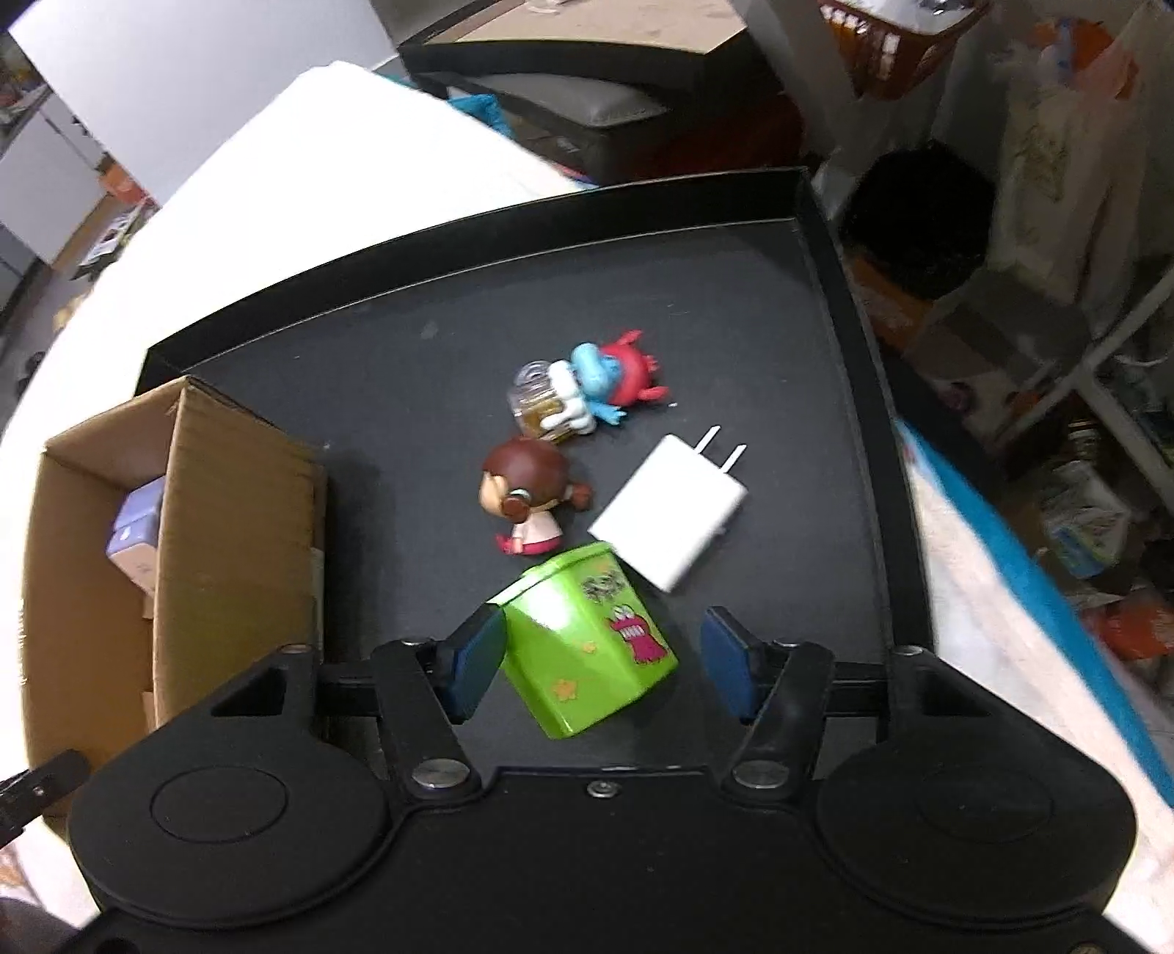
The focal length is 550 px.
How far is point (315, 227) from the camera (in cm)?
30.5
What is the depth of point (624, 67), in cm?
30.1
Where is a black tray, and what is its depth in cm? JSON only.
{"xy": [844, 309], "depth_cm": 19.4}
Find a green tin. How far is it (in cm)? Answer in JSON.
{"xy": [588, 646], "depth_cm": 15.3}
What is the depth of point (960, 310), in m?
0.646
